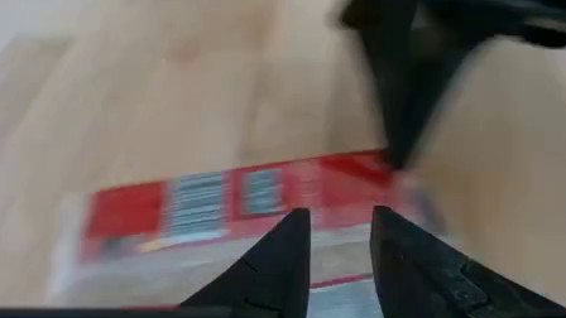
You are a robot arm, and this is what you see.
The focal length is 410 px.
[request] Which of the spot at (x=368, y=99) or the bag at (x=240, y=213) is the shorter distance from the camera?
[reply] The bag at (x=240, y=213) is closest.
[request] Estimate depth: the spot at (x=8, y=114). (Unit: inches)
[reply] About 10.4 inches from the camera.
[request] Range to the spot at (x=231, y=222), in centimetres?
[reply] It's roughly 18.8 centimetres from the lens.
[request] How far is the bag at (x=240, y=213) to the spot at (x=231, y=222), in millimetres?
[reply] About 6 millimetres apart.
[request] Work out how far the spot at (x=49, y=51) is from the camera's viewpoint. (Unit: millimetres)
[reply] The spot at (x=49, y=51) sits about 299 millimetres away.
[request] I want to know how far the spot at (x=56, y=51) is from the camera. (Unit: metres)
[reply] Estimated at 0.299 metres.
